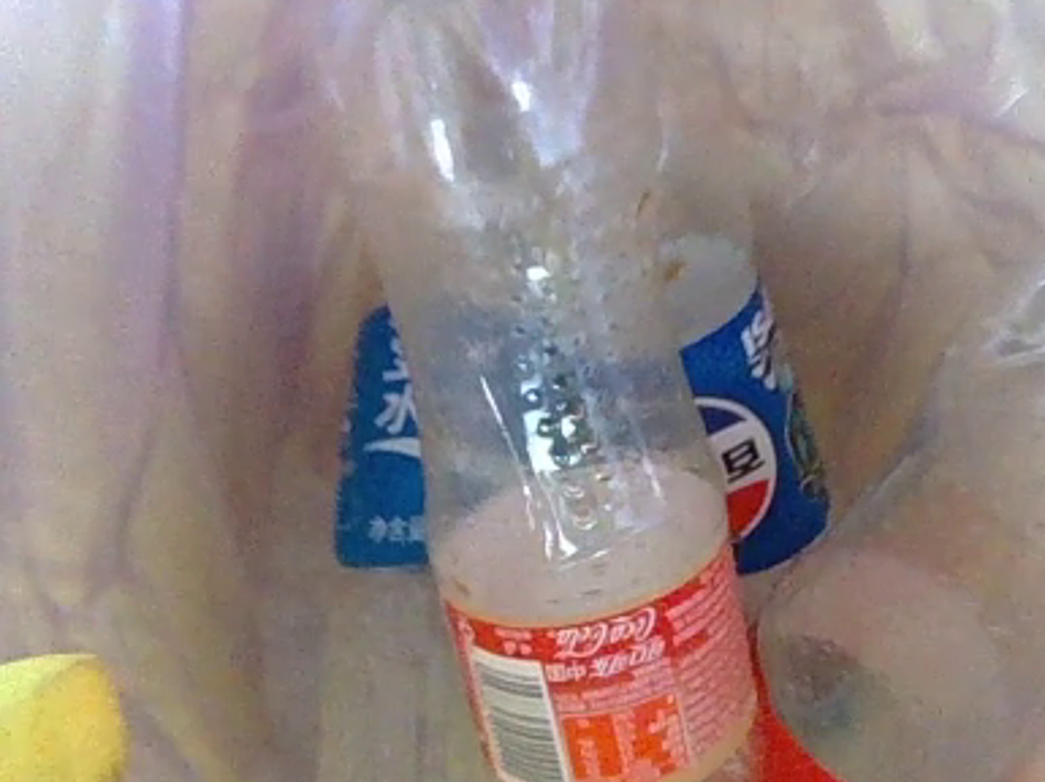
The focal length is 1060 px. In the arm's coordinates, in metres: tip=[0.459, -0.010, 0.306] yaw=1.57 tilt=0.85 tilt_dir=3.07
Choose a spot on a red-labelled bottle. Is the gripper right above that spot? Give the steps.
Red-labelled bottle: at (579, 674)
Going straight down, the gripper lands at: (601, 721)
Offset right in the image ≈ -0.004 m
Offset up in the image ≈ 0.008 m
Image right, in the arm's axes = (cos(yaw), sin(yaw)) = (cos(1.57), sin(1.57)) = (0.001, 1.000)
Image up, in the arm's axes = (-sin(yaw), cos(yaw)) = (-1.000, 0.001)
Move = offset right × image right + offset up × image up = -0.004 × (0.001, 1.000) + 0.008 × (-1.000, 0.001) = (-0.008, -0.004) m
New position = tip + move = (0.459, -0.010) + (-0.008, -0.004) = (0.451, -0.014) m
Distance to move = √((-0.008)² + (-0.004)²) = 0.009 m
Lined up (within 0.02 m)? 0.009 < 0.02, so yes
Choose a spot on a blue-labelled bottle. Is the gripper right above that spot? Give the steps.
Blue-labelled bottle: at (384, 443)
Going straight down, the gripper lands at: (601, 721)
Offset right in the image ≈ -0.052 m
Offset up in the image ≈ 0.066 m
Image right, in the arm's axes = (cos(yaw), sin(yaw)) = (cos(1.57), sin(1.57)) = (0.001, 1.000)
Image up, in the arm's axes = (-sin(yaw), cos(yaw)) = (-1.000, 0.001)
Move = offset right × image right + offset up × image up = -0.052 × (0.001, 1.000) + 0.066 × (-1.000, 0.001) = (-0.066, -0.052) m
New position = tip + move = (0.459, -0.010) + (-0.066, -0.052) = (0.393, -0.062) m
Distance to move = √((-0.066)² + (-0.052)²) = 0.084 m
Lined up (within 0.02 m)? 0.084 ≥ 0.02, so no
